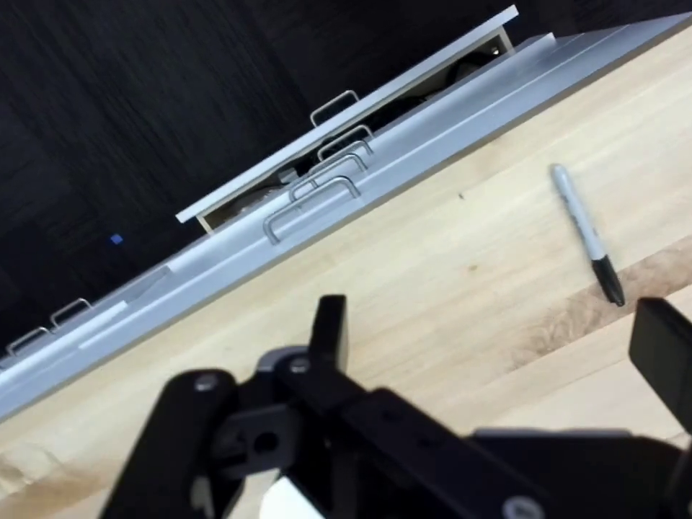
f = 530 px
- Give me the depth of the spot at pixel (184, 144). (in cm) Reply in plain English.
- I'd estimate 131.2 centimetres.
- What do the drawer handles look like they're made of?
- Metal, by the look of them.
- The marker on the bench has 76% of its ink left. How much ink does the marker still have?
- The marker has 76% of its ink left.
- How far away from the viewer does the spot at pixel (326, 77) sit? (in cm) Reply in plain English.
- Estimated at 123.0 centimetres.
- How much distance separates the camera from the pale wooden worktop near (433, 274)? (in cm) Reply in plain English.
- Maybe 44.4 centimetres.
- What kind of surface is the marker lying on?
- It's lying on a light wooden worktop with visible grain.
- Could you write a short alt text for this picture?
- A robot gripper hovers over a workbench with a marker on it and an open drawer below.
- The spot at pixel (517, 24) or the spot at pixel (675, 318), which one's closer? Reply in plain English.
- The spot at pixel (675, 318) is nearer the lens.
